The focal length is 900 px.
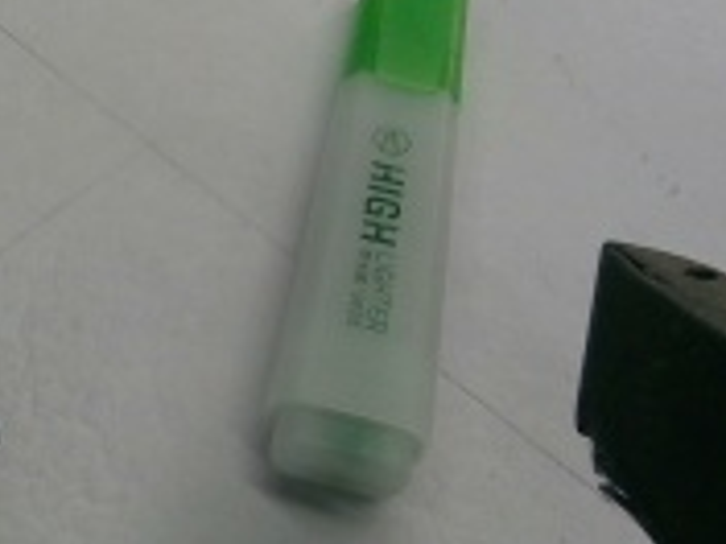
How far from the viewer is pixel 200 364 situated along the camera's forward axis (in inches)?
5.92

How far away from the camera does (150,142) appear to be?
175 millimetres

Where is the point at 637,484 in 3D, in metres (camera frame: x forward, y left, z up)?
(0.098, -0.027, -0.022)

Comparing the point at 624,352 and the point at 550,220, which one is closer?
the point at 624,352

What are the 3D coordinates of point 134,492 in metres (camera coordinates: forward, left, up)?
(0.136, 0.035, -0.034)

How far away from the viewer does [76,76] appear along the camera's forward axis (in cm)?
18.0

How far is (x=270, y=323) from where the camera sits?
158mm

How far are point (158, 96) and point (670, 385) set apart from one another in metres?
0.124

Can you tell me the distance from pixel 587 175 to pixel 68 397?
11.6cm

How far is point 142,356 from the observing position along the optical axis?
0.487ft

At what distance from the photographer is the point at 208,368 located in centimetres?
15.0

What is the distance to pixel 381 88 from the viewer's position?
17.7cm

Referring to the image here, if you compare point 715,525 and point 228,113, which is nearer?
point 715,525

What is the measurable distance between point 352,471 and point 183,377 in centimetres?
3.3

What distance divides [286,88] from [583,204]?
65mm

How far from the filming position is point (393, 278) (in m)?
0.152

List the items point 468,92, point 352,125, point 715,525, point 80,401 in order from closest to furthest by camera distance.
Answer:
1. point 715,525
2. point 80,401
3. point 352,125
4. point 468,92

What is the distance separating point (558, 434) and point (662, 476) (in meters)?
0.066

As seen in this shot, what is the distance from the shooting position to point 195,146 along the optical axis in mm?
176

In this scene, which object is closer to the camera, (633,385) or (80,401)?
(633,385)

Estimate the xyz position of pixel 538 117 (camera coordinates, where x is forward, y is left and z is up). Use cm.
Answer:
(20.3, -3.7, 3.4)

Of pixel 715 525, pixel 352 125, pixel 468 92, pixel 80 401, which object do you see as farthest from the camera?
pixel 468 92

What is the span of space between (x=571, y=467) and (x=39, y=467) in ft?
0.285
